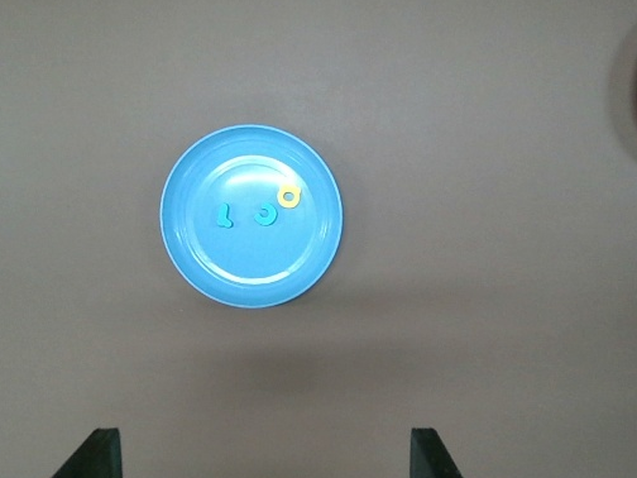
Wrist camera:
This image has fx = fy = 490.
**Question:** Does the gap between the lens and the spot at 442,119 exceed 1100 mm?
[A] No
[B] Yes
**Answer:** A

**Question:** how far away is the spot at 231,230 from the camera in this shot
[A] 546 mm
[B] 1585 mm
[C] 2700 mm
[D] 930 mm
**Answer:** A

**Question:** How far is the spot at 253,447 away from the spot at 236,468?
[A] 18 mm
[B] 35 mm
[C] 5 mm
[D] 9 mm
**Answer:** B

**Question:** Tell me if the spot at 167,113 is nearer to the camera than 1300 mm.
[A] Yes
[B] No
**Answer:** A

